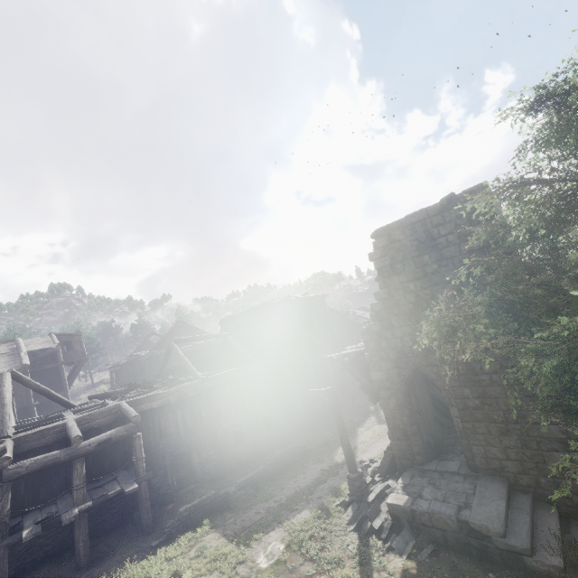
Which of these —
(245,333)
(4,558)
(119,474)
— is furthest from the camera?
(245,333)

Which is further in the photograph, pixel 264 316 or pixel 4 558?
pixel 264 316

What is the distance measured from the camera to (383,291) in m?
12.0

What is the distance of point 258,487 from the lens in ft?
48.3

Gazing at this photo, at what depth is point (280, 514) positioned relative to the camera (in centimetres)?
1208

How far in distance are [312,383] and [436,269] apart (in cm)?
1704

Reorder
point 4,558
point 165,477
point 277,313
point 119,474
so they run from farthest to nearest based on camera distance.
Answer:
point 277,313 → point 165,477 → point 119,474 → point 4,558

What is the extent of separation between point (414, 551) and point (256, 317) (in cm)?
1948

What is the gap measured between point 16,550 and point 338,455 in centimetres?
1473

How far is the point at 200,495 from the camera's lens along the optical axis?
14.8m

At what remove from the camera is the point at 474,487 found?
9828mm

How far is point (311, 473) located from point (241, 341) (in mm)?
15061

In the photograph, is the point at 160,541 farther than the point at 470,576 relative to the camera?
Yes

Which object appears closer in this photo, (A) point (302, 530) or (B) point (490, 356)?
(B) point (490, 356)

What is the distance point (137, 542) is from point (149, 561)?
2.21 meters

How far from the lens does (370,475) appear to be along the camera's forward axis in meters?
13.8

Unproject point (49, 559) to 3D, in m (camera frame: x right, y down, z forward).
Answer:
(-10.03, 11.31, 12.09)

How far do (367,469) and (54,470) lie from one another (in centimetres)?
1457

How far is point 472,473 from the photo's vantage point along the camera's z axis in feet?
34.0

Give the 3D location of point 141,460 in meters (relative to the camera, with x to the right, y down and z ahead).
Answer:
(-6.83, 7.92, 13.38)

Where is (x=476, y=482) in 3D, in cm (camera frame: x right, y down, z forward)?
(650, 672, 1002)

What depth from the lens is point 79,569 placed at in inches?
438

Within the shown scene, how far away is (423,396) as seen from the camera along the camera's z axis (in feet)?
40.9
